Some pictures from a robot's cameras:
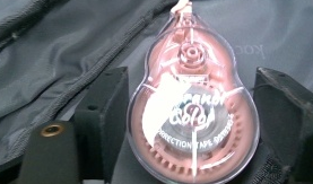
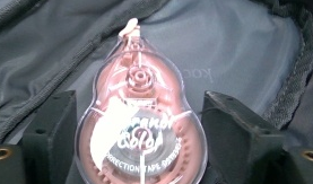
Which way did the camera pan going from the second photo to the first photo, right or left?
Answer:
left
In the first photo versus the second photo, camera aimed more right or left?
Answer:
left
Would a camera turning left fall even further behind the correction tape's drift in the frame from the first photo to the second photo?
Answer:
no
